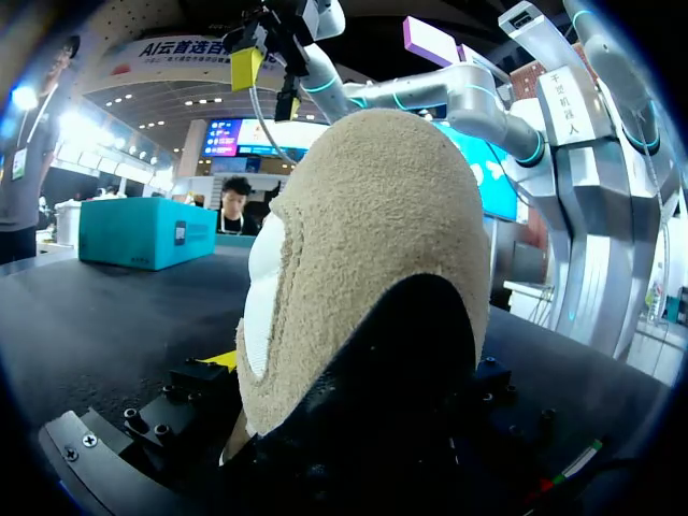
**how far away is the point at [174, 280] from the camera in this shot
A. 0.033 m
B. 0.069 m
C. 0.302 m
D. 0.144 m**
C.

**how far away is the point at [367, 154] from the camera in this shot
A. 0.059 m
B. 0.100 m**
A.

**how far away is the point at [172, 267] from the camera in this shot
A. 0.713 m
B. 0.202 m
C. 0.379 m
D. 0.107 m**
C.

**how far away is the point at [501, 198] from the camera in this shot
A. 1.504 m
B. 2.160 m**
A.

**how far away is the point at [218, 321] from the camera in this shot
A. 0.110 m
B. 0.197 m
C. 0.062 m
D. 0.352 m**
B.

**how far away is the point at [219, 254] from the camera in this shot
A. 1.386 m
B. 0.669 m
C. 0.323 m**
B.

